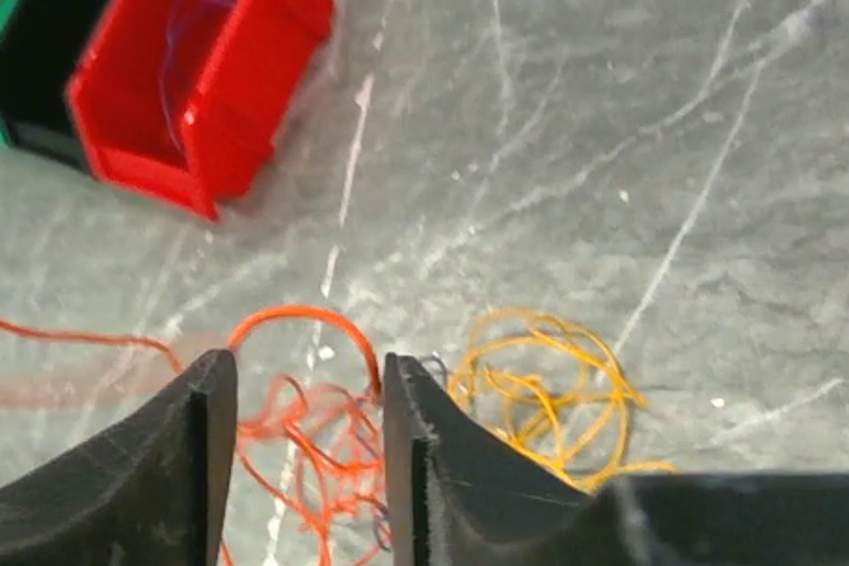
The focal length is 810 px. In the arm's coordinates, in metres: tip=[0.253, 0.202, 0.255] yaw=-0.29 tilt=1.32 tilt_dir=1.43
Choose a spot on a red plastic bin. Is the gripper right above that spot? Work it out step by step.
Red plastic bin: at (224, 71)
Spot straight below the gripper: (624, 517)
Offset right in the picture ~ -0.174 m
Offset up in the picture ~ 0.251 m
Picture right, in the arm's axes = (cos(yaw), sin(yaw)) = (cos(-0.29), sin(-0.29)) = (0.958, -0.286)
Picture up, in the arm's axes = (-sin(yaw), cos(yaw)) = (0.286, 0.958)
Move = offset right * picture right + offset up * picture up = -0.174 * (0.958, -0.286) + 0.251 * (0.286, 0.958) = (-0.095, 0.290) m
Goal = tip + move = (0.253, 0.202) + (-0.095, 0.290) = (0.158, 0.492) m
Length of the move = sqrt((-0.095)**2 + 0.290**2) = 0.305 m
Lined up (within 0.02 m)? 0.305 >= 0.02, so no
